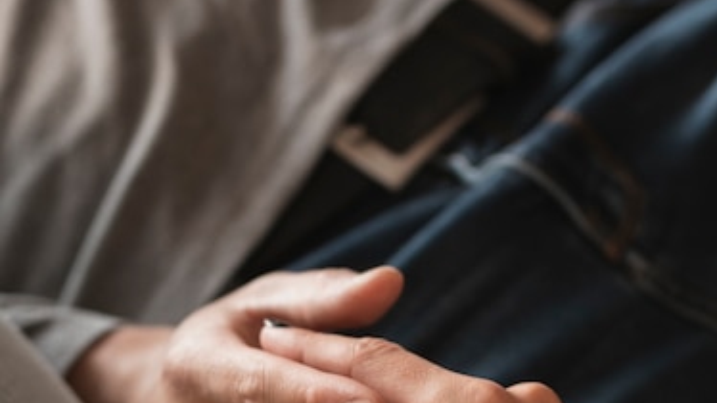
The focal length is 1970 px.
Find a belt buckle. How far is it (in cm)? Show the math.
Location: (439, 133)
Endpoints: (367, 175), (531, 4)
Apparent size = √((531 - 367)² + (175 - 4)²) = 237 px
Physical size ≈ 11.5 cm
Distance = focal length · physical size / apparent size = 1970 · 11.5 / 237 = 95.6 cm
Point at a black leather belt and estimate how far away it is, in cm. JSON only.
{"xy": [447, 81], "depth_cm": 96.4}
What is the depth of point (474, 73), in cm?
96.7
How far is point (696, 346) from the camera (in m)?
0.92
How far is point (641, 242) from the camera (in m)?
0.93
